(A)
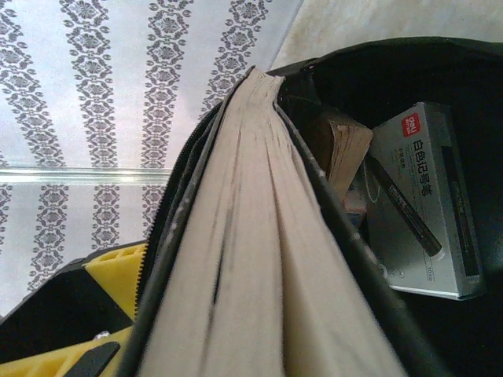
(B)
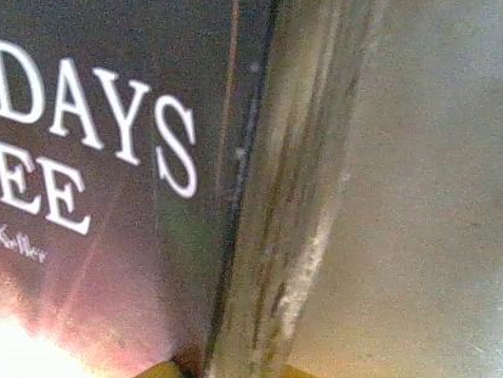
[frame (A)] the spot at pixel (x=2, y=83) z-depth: 23.5 inches
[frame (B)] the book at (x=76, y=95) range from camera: 2.7 inches
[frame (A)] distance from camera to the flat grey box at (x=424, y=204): 9.3 inches
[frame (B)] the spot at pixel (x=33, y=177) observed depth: 3.2 inches
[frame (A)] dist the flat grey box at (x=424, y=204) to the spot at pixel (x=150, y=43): 21.5 inches
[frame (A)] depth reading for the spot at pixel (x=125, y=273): 6.7 inches
